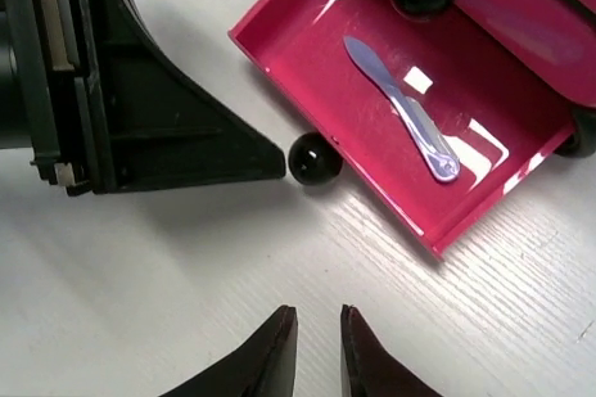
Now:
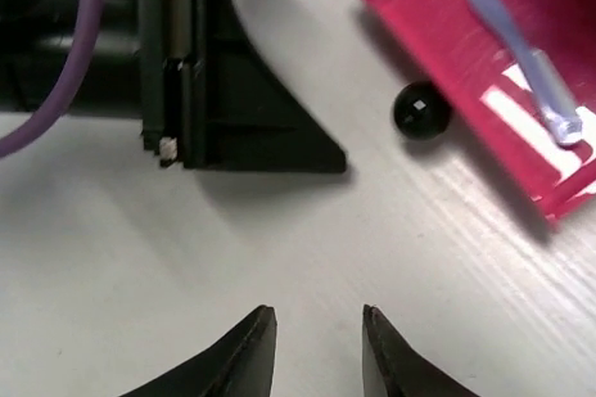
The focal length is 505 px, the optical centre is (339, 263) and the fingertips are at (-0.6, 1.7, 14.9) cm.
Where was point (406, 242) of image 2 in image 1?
[314, 277]
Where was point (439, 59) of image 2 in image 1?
[327, 108]
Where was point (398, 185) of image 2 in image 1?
[301, 226]
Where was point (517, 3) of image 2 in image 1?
[390, 56]
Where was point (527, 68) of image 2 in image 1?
[405, 113]
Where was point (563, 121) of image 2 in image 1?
[440, 160]
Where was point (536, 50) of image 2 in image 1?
[410, 98]
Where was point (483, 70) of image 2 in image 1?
[367, 116]
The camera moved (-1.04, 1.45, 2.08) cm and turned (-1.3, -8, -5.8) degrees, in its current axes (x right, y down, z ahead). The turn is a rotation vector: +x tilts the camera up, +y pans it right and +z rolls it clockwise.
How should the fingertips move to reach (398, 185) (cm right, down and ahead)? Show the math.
Same point in image 1: (301, 226)
Lens distortion: small
Without the rotation = (301, 226) rotated by (1.3, 8, 5.8) degrees = (376, 214)
Parallax in y = 214 − 185 = 29 px
Pixels from centre = 214 − 263 = -49 px
Depth = (focal length × move down − pixels from centre × move ahead) ÷ parallax = (505 × 1.45 − (-49) × 2.08) ÷ 29 = (732.25 − (-101.92)) ÷ 29 = 834.17 ÷ 29 = 28.8 cm
Right of the camera = (x − centre x) × depth ÷ focal length = (398 − 339) × 28.8 ÷ 505 = 3.4 cm
Down from the camera = (y − centre y) × depth ÷ focal length = (185 − 263) × 28.8 ÷ 505 = -4.4 cm
From the fingertips = (right, down, depth) − fingertips = (3.4, -4.4, 28.8) − (-0.6, 1.7, 14.9) = (4.0, -6.1, 13.9) cm
Between the fingers? no
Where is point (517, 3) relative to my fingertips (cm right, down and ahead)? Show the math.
Same point in image 1: (390, 56)
Lens distortion: small
Without the rotation = (390, 56) rotated by (1.3, 8, 5.8) degrees = (486, 47)
Parallax in y = 47 − 3 = 44 px
Pixels from centre = 47 − 263 = -216 px
Depth = (focal length × move down − pixels from centre × move ahead) ÷ parallax = (505 × 1.45 − (-216) × 2.08) ÷ 44 = (732.25 − (-449.28)) ÷ 44 = 1181.53 ÷ 44 = 26.9 cm
Right of the camera ≈ 9.5 cm
Down from the camera ≈ -14.1 cm
From the fingertips = (right, down, depth) − fingertips = (9.5, -14.1, 26.9) − (-0.6, 1.7, 14.9) = (10.1, -15.8, 12.0) cm
Between the fingers? no
